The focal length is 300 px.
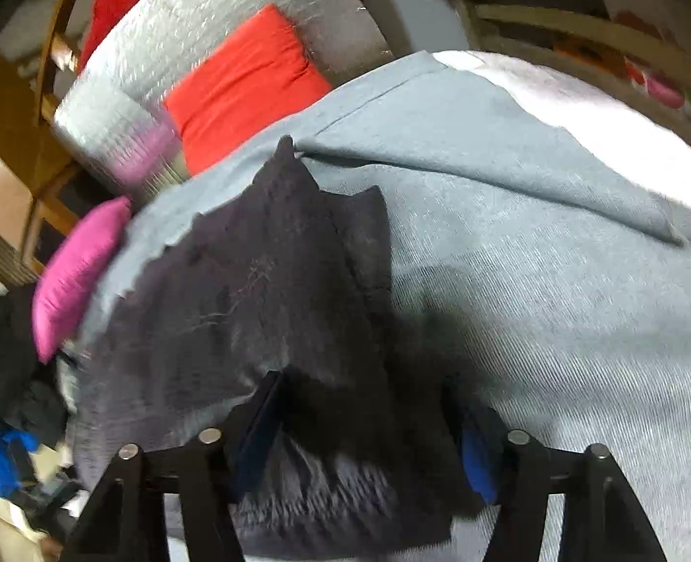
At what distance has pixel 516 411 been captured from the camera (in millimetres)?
116

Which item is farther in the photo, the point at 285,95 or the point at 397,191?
the point at 285,95

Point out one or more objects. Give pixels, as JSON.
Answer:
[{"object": "silver foil mat", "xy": [209, 12]}]

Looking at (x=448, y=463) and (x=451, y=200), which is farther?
(x=451, y=200)

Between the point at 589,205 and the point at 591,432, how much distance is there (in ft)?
0.450

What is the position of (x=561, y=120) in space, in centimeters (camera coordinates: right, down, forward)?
(20.0, -15.6, 19.6)

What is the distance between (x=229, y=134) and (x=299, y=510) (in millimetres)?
726

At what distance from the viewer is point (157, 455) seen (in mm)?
65

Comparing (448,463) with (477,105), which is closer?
(448,463)

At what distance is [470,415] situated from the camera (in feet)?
0.268

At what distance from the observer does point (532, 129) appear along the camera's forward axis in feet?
0.672

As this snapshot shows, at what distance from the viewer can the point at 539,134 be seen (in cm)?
19.7

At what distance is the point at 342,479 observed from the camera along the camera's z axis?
0.307 ft

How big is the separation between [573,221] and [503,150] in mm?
92

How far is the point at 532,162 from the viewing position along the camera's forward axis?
0.183m

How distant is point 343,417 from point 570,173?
213 millimetres

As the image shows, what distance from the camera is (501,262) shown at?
165 mm

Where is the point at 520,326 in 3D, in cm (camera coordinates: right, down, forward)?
(9.4, 2.4, 13.9)
